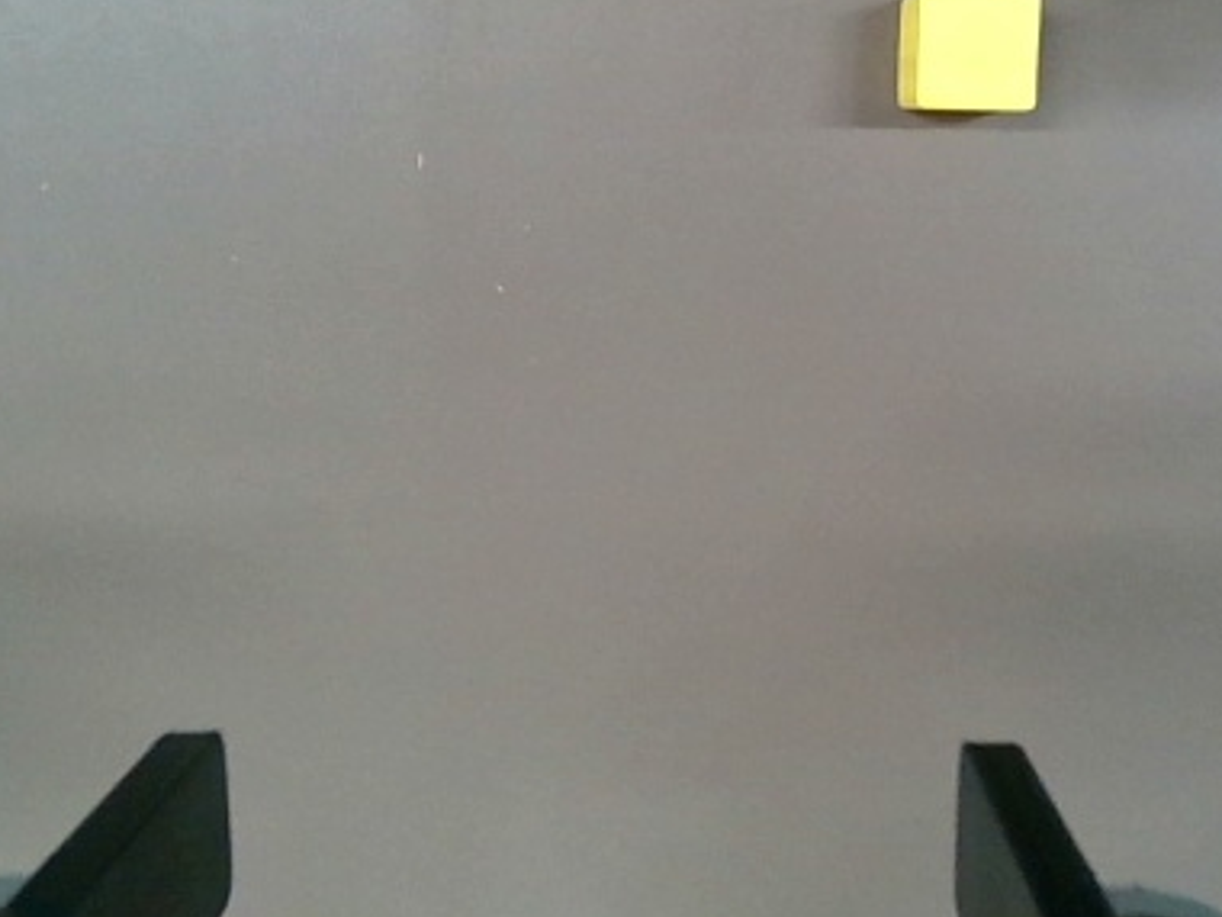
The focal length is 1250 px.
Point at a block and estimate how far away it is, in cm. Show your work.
Location: (975, 53)
Opposite edges: (895, 51), (1040, 51)
Span in pixels = 1040 - 895 = 145 px
True span: about 5.9 cm
Depth = focal length * true span / span in pixels = 1250 * 5.9 / 145 = 50.9 cm
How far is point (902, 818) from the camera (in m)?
0.616
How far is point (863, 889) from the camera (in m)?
0.622
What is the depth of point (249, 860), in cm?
62.2
